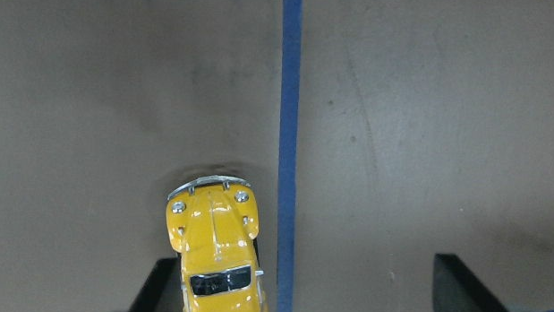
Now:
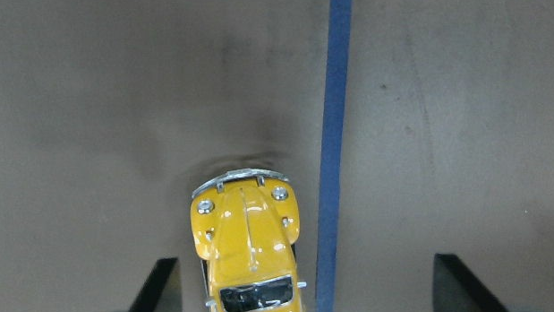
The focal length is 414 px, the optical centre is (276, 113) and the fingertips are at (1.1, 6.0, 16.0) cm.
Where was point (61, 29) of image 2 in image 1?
[58, 55]
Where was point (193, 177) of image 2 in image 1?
[169, 182]
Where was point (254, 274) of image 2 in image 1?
[219, 264]
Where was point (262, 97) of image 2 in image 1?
[227, 112]
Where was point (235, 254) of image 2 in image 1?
[203, 246]
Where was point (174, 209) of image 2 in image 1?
[151, 209]
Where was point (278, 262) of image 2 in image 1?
[239, 254]
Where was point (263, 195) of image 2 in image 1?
[227, 197]
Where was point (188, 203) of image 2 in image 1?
[164, 204]
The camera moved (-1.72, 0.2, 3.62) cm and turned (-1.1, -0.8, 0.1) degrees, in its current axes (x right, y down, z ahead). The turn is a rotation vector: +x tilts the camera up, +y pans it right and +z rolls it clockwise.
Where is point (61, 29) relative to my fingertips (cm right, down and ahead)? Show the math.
Same point in image 1: (58, 55)
Lens distortion: small
With the camera's turn undone = (58, 55) rotated by (1.1, 0.8, -0.1) degrees = (65, 48)
Shift in y = 48 - 29 = 19 px
Pixels from centre = 48 - 113 = -65 px
Depth = (focal length * move down - pixels from centre * move ahead) / shift = (414 * 0.2 - (-65) * 3.62) / 19 = (82.8 - (-235.3)) / 19 = 318.1 / 19 = 16.7 cm
Right of the camera = (x - centre x) * depth / focal length = (61 - 276) * 16.7 / 414 = -8.7 cm
Down from the camera = (y - centre y) * depth / focal length = (29 - 113) * 16.7 / 414 = -3.4 cm
Offset = (right, down, depth) - fingertips = (-8.7, -3.4, 16.7) - (1.1, 6.0, 16.0) = (-9.8, -9.4, 0.7) cm
Is that point where the fingertips would close? no
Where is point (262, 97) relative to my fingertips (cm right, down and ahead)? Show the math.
Same point in image 1: (227, 112)
Lens distortion: small
With the camera's turn undone = (227, 112) rotated by (1.1, 0.8, -0.1) degrees = (233, 104)
Shift in x = 233 - 262 = -29 px
Pixels from centre = 233 - 276 = -43 px
Depth = (focal length * move right - pixels from centre * move ahead) / shift = (414 * (-1.72) - (-43) * 3.62) / (-29) = (-712.08 - (-155.66)) / (-29) = -556.42 / (-29) = 19.2 cm
Right of the camera = (x - centre x) * depth / focal length = (262 - 276) * 19.2 / 414 = -0.6 cm
Down from the camera = (y - centre y) * depth / focal length = (97 - 113) * 19.2 / 414 = -0.7 cm
Offset = (right, down, depth) - fingertips = (-0.6, -0.7, 19.2) - (1.1, 6.0, 16.0) = (-1.7, -6.7, 3.2) cm
Is that point where the fingertips would close? no
